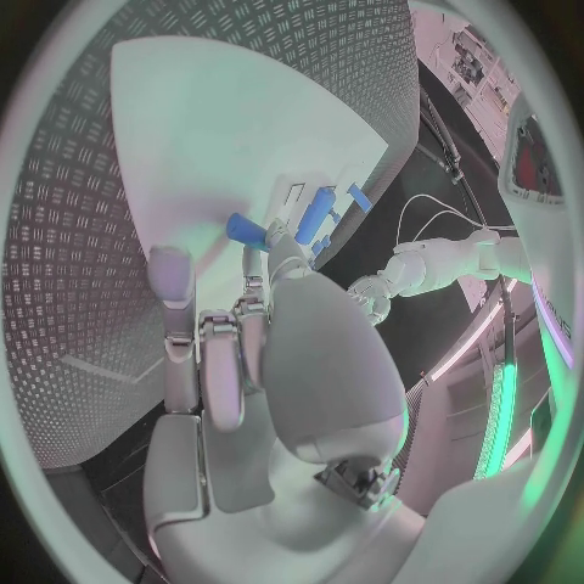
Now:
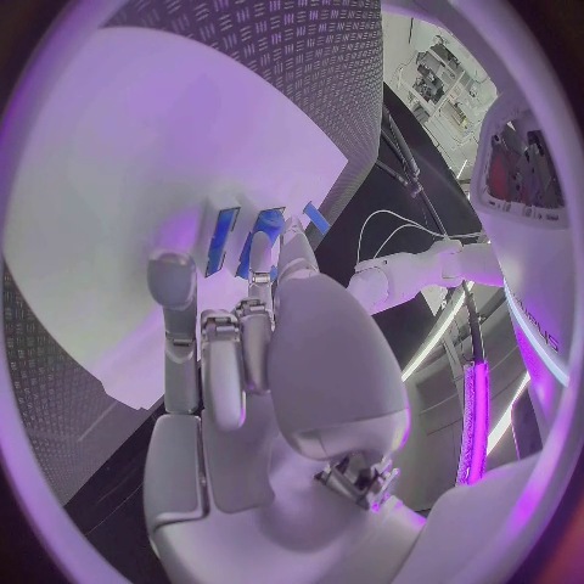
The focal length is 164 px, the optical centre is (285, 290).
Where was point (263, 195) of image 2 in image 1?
[318, 175]
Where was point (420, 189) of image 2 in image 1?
[461, 175]
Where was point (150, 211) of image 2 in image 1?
[242, 180]
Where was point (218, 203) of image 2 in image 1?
[289, 179]
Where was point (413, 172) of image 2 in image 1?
[453, 157]
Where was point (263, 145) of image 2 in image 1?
[321, 136]
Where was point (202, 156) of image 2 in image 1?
[281, 144]
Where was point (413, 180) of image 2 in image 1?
[454, 166]
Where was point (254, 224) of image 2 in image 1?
[313, 199]
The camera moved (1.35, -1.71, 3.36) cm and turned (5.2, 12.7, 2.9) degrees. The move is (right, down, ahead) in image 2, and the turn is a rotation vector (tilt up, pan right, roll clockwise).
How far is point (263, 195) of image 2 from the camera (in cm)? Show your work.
In image 1: (318, 175)
Lens distortion: too large to triangulate
Depth by eye ≈ 13.3 cm
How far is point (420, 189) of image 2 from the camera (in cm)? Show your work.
In image 1: (461, 175)
Lens distortion: too large to triangulate
Depth by eye ≈ 47.0 cm
